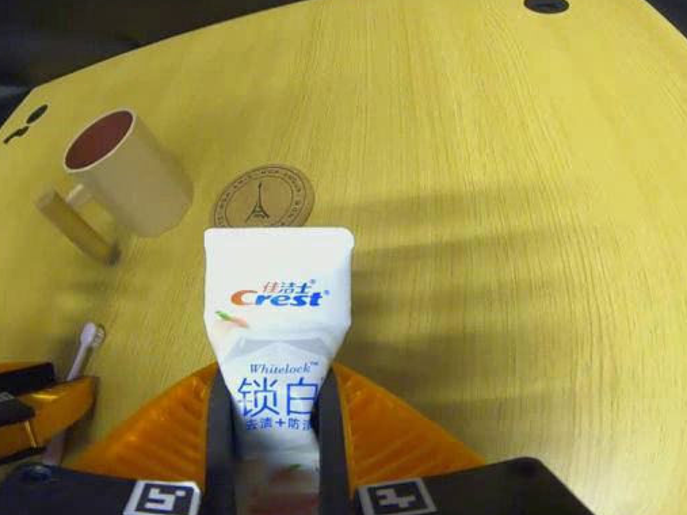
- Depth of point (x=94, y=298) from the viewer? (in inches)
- The camera is 13.4 inches from point (x=94, y=298).
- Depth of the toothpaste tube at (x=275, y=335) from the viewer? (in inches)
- The camera is 5.2 inches from the toothpaste tube at (x=275, y=335).
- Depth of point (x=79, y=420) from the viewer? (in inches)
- The camera is 10.8 inches from point (x=79, y=420).
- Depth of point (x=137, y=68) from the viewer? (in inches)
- The camera is 21.9 inches from point (x=137, y=68).
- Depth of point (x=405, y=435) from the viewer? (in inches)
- The camera is 4.2 inches from point (x=405, y=435).
